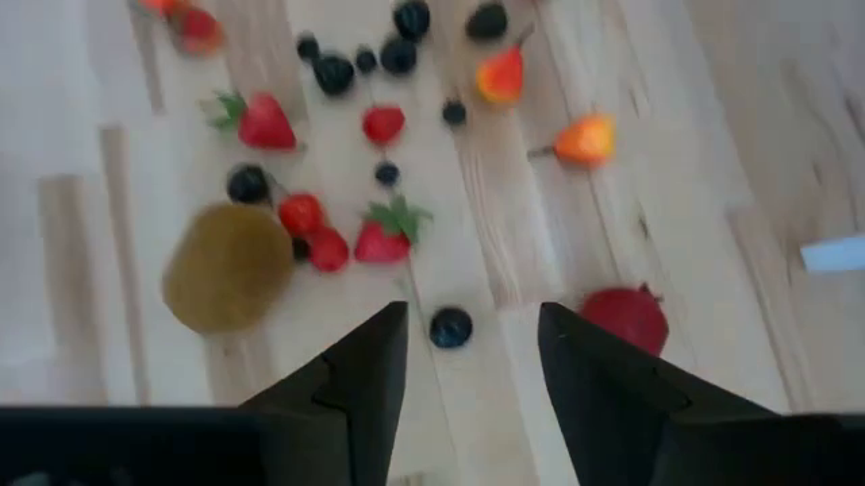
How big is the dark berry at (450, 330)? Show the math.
True span ~ 2.5 cm
Edges: (450, 305), (450, 348)
Span in the image = 348 - 305 = 43 px
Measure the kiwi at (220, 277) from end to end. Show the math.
True span ~ 7.4 cm
Edges: (184, 323), (273, 212)
Span in the image = sqrt((273 - 184)**2 + (323 - 212)**2) = 142 px
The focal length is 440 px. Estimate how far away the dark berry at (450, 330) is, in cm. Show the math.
Distance = focal length * true span / span in the image = 440 * 2.5 / 43 = 25.6 cm
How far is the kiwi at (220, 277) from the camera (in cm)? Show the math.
Distance = focal length * true span / span in the image = 440 * 7.4 / 142 = 22.9 cm
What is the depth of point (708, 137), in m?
0.280
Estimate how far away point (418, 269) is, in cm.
26.9
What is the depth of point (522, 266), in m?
0.269
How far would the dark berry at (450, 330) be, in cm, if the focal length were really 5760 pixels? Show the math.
Distance = focal length * true span / span in the image = 5760 * 2.5 / 43 = 334.9 cm
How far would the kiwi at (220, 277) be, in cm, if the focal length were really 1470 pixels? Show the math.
Distance = focal length * true span / span in the image = 1470 * 7.4 / 142 = 76.6 cm
